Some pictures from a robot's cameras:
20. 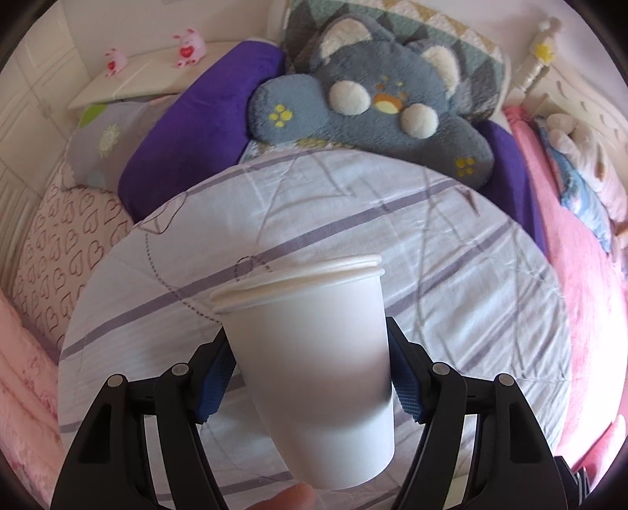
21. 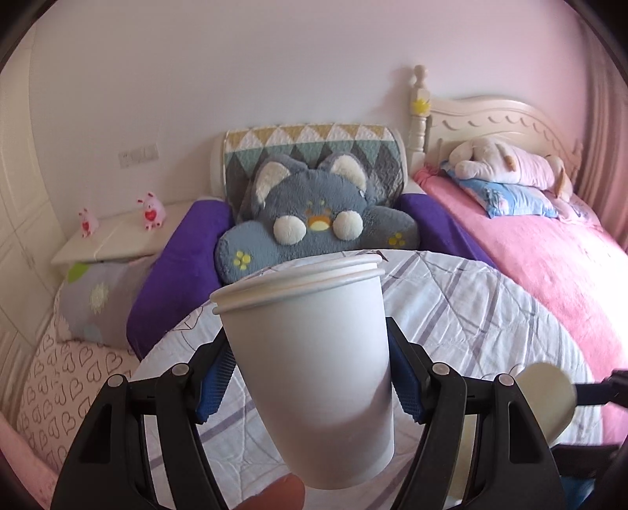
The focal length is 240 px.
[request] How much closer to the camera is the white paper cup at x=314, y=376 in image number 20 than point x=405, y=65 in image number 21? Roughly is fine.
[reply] 67cm
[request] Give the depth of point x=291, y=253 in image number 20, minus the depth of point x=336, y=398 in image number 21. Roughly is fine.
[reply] 8cm
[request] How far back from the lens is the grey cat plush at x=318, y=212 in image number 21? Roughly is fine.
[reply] 73cm
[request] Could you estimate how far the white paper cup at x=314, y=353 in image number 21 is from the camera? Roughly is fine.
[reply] 7cm
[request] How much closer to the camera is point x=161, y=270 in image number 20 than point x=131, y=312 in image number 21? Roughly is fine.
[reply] 28cm
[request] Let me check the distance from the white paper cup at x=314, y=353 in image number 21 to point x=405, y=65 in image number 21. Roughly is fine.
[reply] 117cm
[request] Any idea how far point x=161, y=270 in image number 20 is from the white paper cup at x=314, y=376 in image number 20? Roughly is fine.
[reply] 12cm
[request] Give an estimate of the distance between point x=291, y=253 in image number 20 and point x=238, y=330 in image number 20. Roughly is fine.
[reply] 8cm
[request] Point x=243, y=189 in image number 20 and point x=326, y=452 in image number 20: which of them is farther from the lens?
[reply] Point x=243, y=189 in image number 20
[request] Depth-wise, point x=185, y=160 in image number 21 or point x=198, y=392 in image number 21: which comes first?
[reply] Point x=198, y=392 in image number 21
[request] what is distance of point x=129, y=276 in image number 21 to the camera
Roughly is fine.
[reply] 68cm
